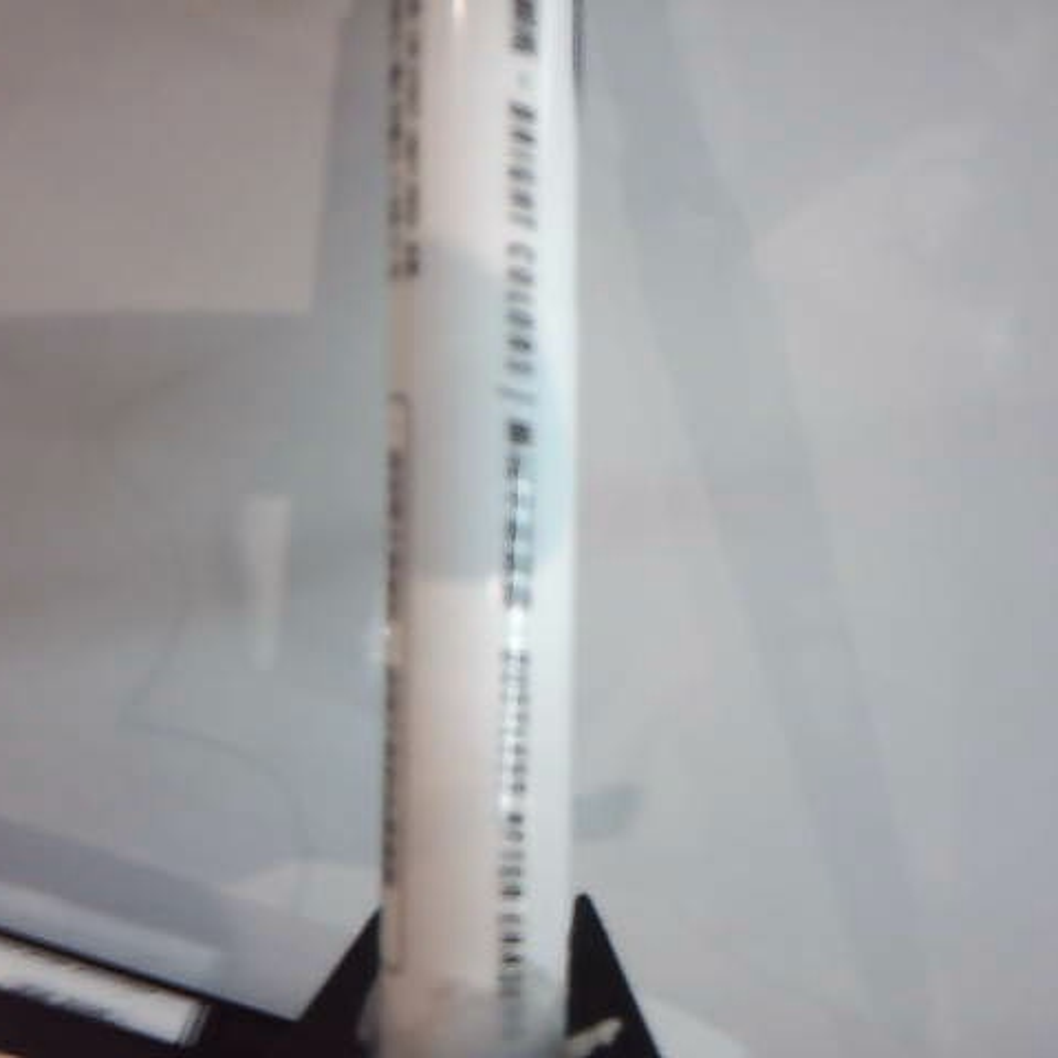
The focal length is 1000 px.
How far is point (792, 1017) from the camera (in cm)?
30.3
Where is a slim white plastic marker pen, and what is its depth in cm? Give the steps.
Location: (481, 115)
Endpoints: (390, 527), (571, 530)
Apparent size = sqrt((571 - 390)**2 + (530 - 527)**2) = 181 px
Physical size ~ 1.4 cm
Depth = focal length * physical size / apparent size = 1000 * 1.4 / 181 = 7.7 cm
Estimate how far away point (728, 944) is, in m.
0.300
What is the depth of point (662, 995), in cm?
30.2
